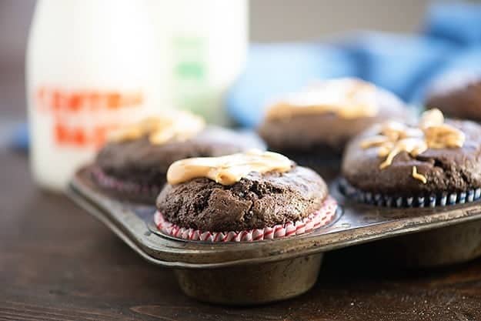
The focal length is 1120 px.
Q: Looking at this photo, is the point at x=104, y=165 farther from the camera than the red striped paper liner at x=252, y=233? Yes or no?
A: Yes.
Q: What's the distance to the chocolate muffin at x=242, y=198 from the camera position, in millimeters? Roughly is fine. Digits only.
A: 434
Q: Verify: the point at x=472, y=153 has smaller depth from the camera than the point at x=312, y=120. Yes or no?
A: Yes.
